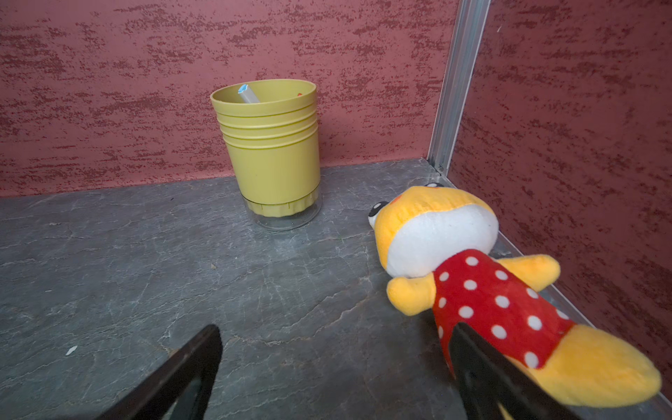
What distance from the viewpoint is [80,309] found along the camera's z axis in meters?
0.239

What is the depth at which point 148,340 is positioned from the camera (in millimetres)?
212

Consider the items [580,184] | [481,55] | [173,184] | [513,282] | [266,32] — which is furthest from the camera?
[173,184]

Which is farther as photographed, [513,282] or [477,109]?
[477,109]

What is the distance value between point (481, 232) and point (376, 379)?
138mm

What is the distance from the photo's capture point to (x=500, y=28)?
0.337 metres

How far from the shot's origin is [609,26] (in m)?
0.220

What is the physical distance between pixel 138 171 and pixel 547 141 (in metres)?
0.652

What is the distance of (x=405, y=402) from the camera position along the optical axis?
6.72 inches

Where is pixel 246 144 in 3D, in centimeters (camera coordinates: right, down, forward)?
(-8.9, -5.9, 24.5)

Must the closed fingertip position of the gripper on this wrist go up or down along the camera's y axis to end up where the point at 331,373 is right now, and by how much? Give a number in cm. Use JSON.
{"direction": "down", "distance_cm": 7.4}

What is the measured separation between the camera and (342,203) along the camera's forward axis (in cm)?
36.1

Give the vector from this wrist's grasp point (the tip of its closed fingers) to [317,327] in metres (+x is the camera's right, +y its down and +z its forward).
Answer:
(-0.014, 0.053, 0.120)

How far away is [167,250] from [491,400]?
0.342 meters

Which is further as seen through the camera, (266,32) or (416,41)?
(416,41)

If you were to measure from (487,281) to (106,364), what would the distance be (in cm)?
31.2

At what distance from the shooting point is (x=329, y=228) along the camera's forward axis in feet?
1.047

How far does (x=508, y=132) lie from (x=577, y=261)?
0.177 m

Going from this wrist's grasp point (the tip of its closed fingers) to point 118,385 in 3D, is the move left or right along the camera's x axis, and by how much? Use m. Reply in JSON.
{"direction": "left", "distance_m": 0.169}

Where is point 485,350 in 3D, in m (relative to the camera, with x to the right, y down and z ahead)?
(0.050, 0.044, 0.077)

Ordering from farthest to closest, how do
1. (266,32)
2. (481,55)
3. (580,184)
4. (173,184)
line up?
1. (173,184)
2. (481,55)
3. (266,32)
4. (580,184)

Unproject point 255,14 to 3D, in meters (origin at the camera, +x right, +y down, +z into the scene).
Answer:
(-0.111, -0.260, 0.342)

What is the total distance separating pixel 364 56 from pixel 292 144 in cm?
24.0

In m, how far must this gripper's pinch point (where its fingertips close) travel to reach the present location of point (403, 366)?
0.129

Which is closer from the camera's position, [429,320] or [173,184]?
[429,320]

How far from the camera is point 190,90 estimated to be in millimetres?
384

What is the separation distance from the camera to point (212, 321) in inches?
8.82
